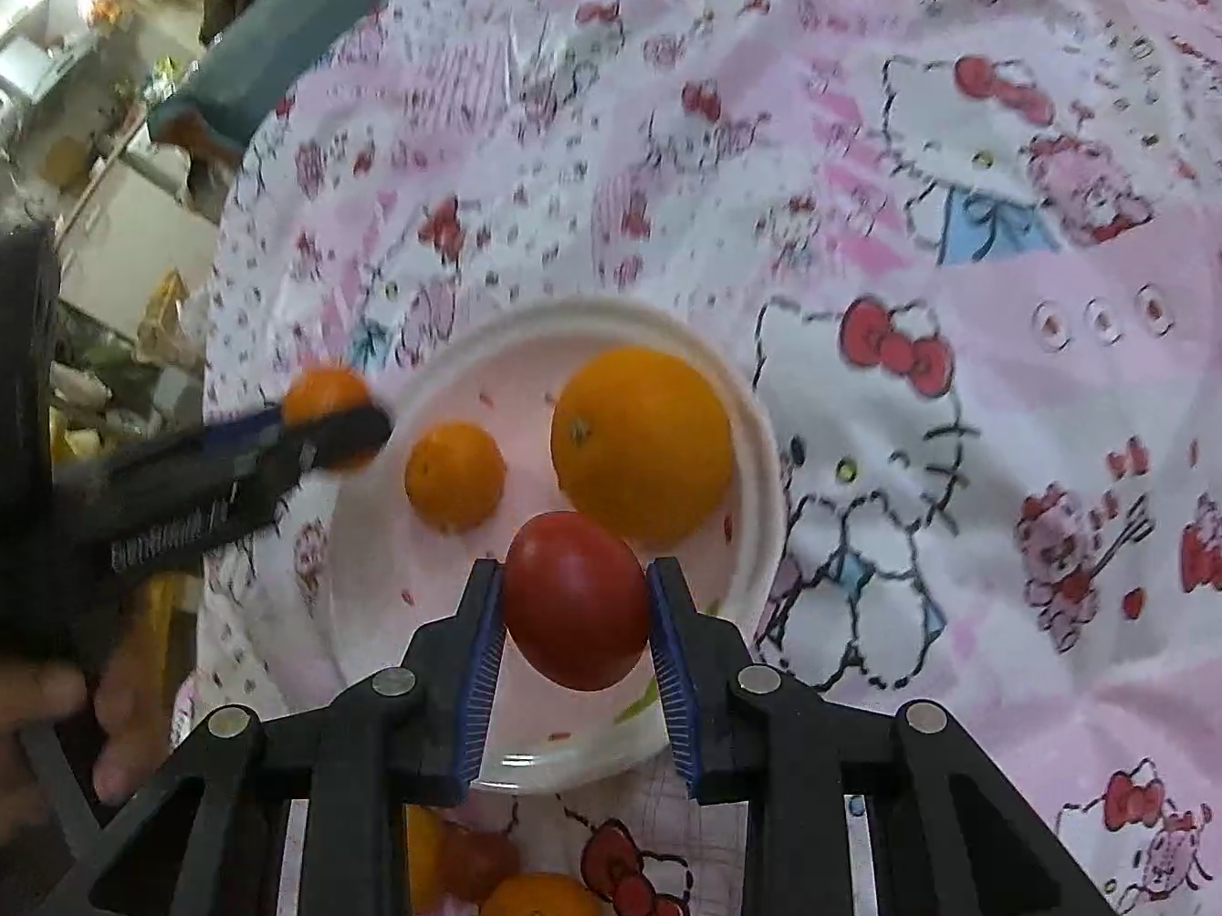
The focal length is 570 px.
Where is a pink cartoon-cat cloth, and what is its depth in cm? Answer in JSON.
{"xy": [1008, 211], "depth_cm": 15.6}
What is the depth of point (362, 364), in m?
0.312
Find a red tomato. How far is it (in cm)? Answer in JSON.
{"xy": [579, 630], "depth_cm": 10.4}
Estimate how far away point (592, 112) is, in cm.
29.2
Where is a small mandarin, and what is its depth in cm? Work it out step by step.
Position in the image: (454, 474)
Endpoints: (430, 428), (479, 526)
Size in pixels = sqrt((479 - 430)^2 + (526 - 428)^2) = 110 px
Physical size ≈ 4.7 cm
Distance from the camera = focal length * physical size / size in pixels = 570 * 4.7 / 110 = 24.4 cm
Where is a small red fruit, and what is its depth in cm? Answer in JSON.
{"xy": [477, 865], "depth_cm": 16.4}
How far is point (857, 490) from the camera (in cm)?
16.1
